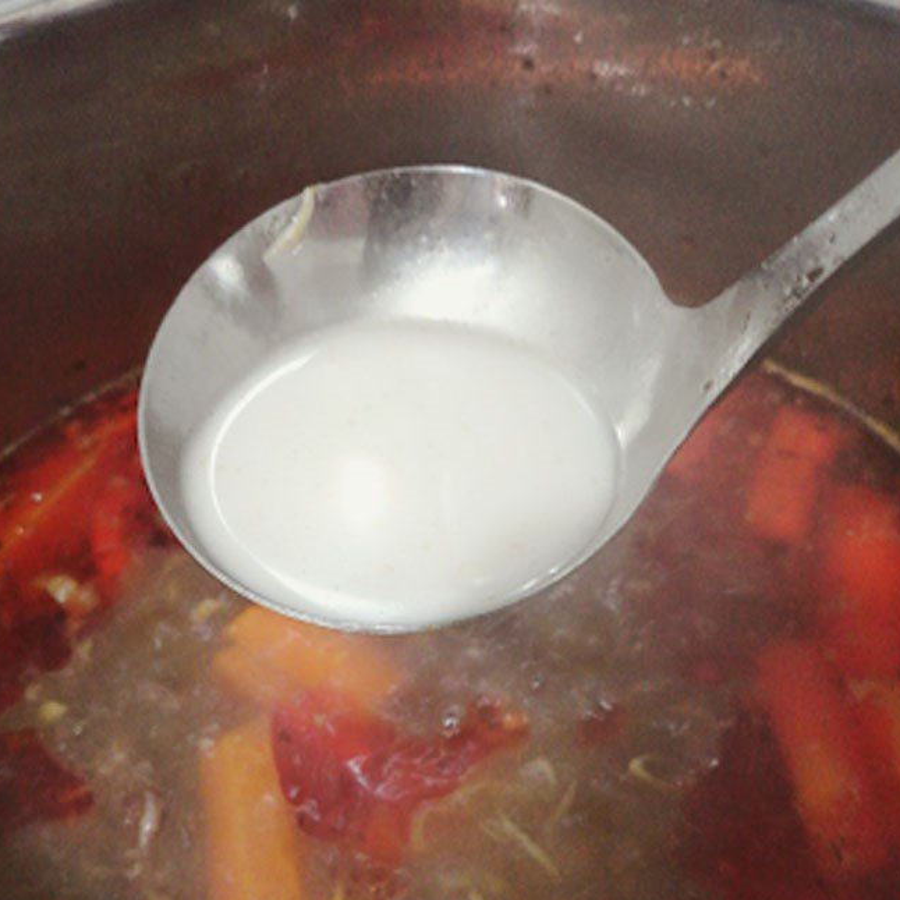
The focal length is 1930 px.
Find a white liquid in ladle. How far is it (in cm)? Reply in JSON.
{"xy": [399, 475], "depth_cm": 36.2}
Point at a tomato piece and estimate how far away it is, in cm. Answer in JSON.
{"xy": [375, 765], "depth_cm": 36.5}
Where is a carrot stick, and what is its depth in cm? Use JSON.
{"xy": [254, 877], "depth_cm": 35.5}
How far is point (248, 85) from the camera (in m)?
0.40
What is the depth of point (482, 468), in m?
0.36
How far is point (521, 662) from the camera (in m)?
0.38
